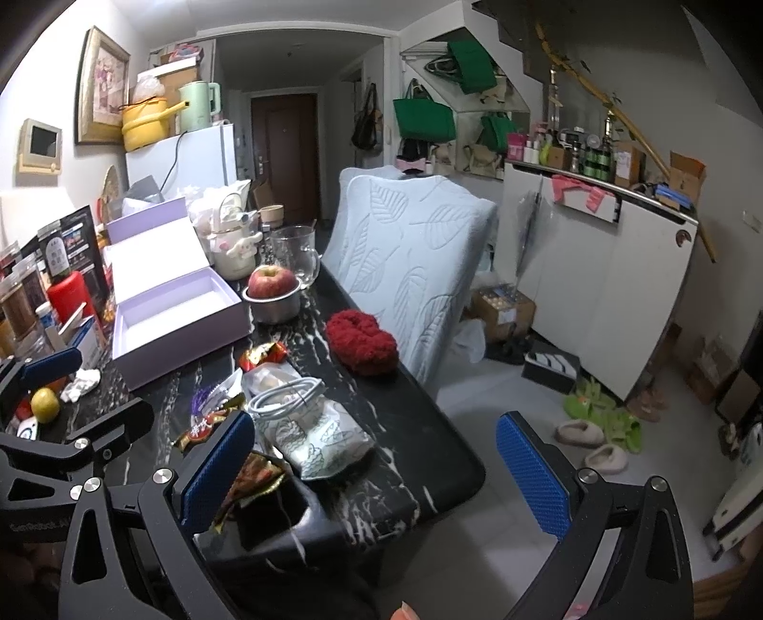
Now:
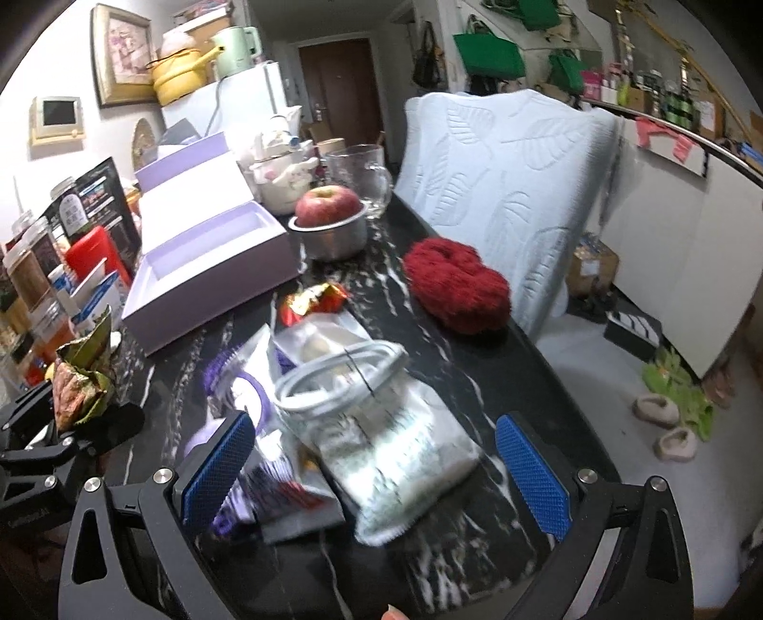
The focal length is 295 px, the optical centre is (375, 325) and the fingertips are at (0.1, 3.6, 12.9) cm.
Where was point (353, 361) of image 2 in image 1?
[293, 388]
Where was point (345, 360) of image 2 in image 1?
[288, 388]
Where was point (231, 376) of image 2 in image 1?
[216, 400]
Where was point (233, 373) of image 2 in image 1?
[217, 398]
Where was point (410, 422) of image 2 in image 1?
[327, 420]
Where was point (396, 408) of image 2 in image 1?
[319, 414]
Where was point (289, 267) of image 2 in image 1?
[243, 329]
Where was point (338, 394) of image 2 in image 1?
[286, 404]
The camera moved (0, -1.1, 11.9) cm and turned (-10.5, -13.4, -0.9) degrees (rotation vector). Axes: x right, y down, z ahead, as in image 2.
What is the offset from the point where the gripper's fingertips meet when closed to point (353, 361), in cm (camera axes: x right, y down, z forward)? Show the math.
Match in image 1: (293, 388)
Lens distortion: too large to triangulate
Depth ~ 15.1 cm
Right of the camera = (x - centre x) * depth / focal length = (353 - 375) * 15.1 / 295 = -1.1 cm
Down from the camera = (y - centre y) * depth / focal length = (361 - 325) * 15.1 / 295 = 1.8 cm
Offset = (right, down, depth) - fingertips = (-1.1, 1.8, 15.1) - (0.1, 3.6, 12.9) = (-1.2, -1.8, 2.2) cm
Would the fingertips close on that exact spot? no
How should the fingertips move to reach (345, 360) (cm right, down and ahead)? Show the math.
Match in image 1: (288, 388)
Lens distortion: too large to triangulate
Depth ~ 15.4 cm
Right of the camera = (x - centre x) * depth / focal length = (345 - 375) * 15.4 / 295 = -1.6 cm
Down from the camera = (y - centre y) * depth / focal length = (360 - 325) * 15.4 / 295 = 1.8 cm
Offset = (right, down, depth) - fingertips = (-1.6, 1.8, 15.4) - (0.1, 3.6, 12.9) = (-1.7, -1.8, 2.5) cm
Would the fingertips close on that exact spot? no
